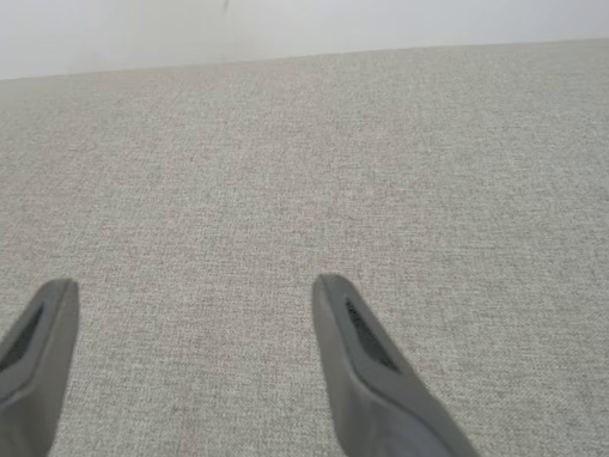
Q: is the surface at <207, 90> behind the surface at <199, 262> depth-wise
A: yes
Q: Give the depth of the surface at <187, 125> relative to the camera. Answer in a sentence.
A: That's 33.8 centimetres.
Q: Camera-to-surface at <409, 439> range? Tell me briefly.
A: About 7.8 centimetres from the camera.
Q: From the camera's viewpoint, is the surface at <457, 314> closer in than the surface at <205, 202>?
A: yes
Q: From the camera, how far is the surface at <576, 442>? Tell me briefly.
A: Looks like 17.4 centimetres.
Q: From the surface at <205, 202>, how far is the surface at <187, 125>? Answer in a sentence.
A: The distance is about 8.7 centimetres.
